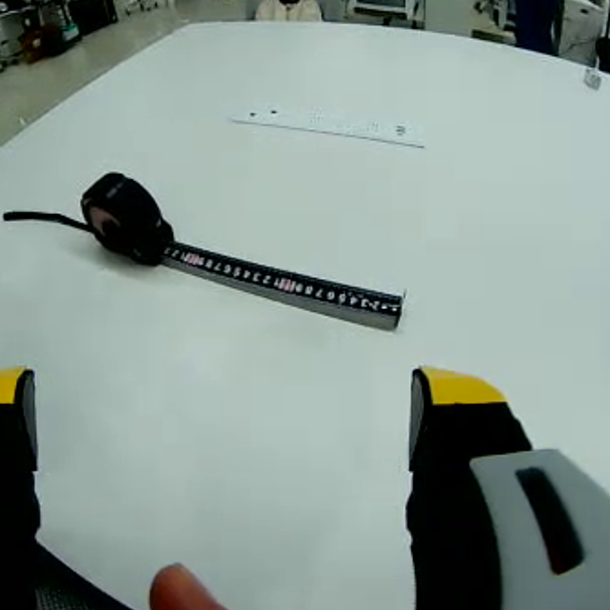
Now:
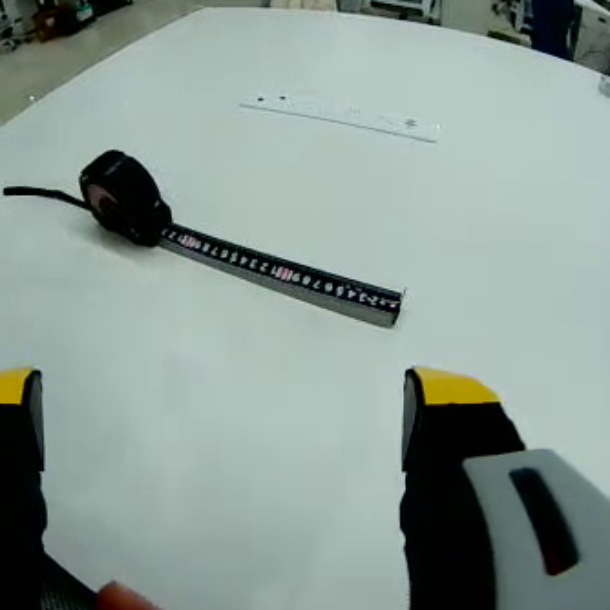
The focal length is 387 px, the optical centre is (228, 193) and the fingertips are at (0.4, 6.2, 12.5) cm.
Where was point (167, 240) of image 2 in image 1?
[170, 258]
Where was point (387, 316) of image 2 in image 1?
[389, 319]
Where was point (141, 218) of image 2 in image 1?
[144, 238]
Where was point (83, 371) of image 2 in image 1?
[83, 380]
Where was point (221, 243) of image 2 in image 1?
[224, 259]
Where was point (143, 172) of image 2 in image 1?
[144, 193]
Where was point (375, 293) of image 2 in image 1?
[376, 298]
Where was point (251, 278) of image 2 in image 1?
[254, 291]
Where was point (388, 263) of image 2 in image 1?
[385, 268]
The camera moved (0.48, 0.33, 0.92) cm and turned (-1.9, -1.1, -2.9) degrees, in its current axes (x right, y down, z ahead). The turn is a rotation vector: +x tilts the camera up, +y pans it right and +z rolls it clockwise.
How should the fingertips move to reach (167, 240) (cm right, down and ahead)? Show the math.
In image 1: (170, 258)
Lens distortion: small
Corrected for the turn = (170, 258) rotated by (1.9, 1.1, 2.9) degrees = (175, 242)
Shift in x = 175 - 167 = 8 px, too small to triangulate
Estimated depth ≈ 36.6 cm
Right of the camera = (x - centre x) · depth / focal length = (167 - 228) · 36.6 / 387 = -5.8 cm
Down from the camera = (y - centre y) · depth / focal length = (240 - 193) · 36.6 / 387 = 4.4 cm
From the fingertips = (right, down, depth) - fingertips = (-5.8, 4.4, 36.6) - (0.4, 6.2, 12.5) = (-6.2, -1.8, 24.1) cm
Between the fingers? no
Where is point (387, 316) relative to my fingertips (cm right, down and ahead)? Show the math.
In image 1: (389, 319)
Lens distortion: too large to triangulate
Estimated depth ≈ 27.1 cm
Right of the camera ≈ 12.3 cm
Down from the camera ≈ 9.5 cm
From the fingertips = (right, down, depth) - fingertips = (12.3, 9.5, 27.1) - (0.4, 6.2, 12.5) = (11.9, 3.3, 14.6) cm
Between the fingers? no
